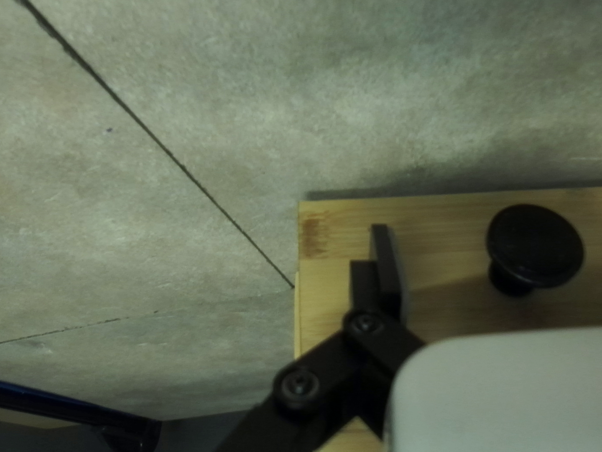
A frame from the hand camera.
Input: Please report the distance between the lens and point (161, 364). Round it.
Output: 39 centimeters
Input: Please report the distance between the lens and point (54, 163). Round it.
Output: 18 centimeters
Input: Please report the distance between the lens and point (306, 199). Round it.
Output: 20 centimeters
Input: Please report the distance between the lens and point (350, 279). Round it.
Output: 13 centimeters
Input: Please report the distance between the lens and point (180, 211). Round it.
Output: 20 centimeters
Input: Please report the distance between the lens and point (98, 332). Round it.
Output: 33 centimeters
